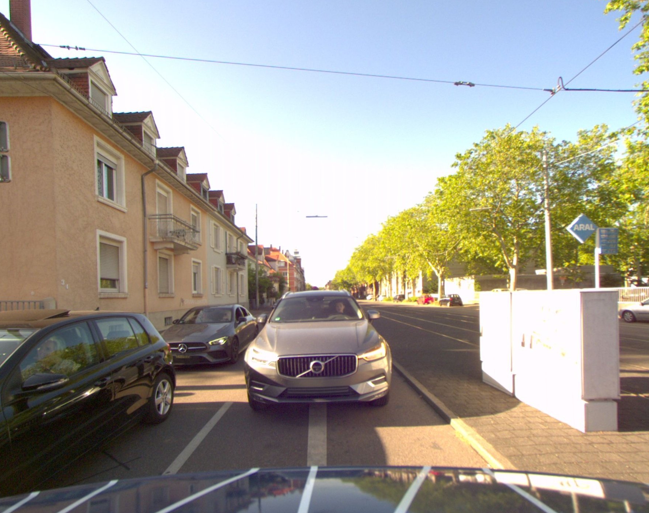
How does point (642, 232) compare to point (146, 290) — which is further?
point (642, 232)

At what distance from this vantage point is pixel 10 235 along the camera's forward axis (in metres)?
9.11

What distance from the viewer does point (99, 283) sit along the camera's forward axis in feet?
36.0

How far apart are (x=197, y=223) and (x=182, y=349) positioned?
15453mm

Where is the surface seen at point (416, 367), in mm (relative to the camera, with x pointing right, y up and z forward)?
(1913, -2334, 6797)

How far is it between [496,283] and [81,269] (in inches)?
1788

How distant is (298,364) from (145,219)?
1302 centimetres

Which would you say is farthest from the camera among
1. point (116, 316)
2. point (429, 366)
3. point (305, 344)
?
point (116, 316)

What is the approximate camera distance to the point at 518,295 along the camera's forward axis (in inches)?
1295

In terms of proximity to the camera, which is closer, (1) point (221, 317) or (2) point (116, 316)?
(1) point (221, 317)

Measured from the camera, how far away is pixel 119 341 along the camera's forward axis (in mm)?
3776

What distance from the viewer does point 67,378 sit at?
2.87 metres

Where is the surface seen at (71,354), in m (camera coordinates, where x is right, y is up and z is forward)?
(-2.36, -0.91, 2.94)

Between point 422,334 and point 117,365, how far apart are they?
34.3ft

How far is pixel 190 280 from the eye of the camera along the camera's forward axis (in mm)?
18865

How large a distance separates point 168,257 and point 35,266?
24.4 ft

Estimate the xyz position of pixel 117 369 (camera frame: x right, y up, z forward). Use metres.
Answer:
(-2.25, -1.22, 3.44)

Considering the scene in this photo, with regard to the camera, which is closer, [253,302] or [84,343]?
[84,343]

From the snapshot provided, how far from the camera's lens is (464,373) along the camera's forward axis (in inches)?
242

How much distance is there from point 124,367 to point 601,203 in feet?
108

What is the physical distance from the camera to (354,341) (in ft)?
14.5

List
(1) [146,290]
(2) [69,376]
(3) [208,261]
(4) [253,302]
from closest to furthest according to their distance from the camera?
1. (2) [69,376]
2. (1) [146,290]
3. (3) [208,261]
4. (4) [253,302]

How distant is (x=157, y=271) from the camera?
1500cm
